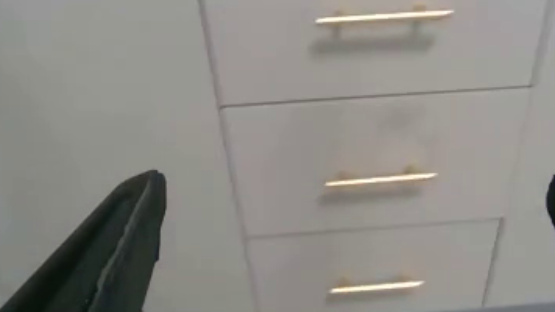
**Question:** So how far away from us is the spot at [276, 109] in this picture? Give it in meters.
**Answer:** Estimated at 0.681 meters.

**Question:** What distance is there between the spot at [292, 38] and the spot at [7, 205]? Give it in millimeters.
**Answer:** The distance is about 481 millimeters.

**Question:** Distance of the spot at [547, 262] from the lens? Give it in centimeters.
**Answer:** Depth: 83.5 centimeters.

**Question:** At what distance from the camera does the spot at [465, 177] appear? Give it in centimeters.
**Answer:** Roughly 73.6 centimeters.

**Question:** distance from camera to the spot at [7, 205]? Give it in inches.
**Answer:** 30.2 inches from the camera.

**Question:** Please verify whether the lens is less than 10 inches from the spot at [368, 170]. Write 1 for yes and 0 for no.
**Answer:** 0

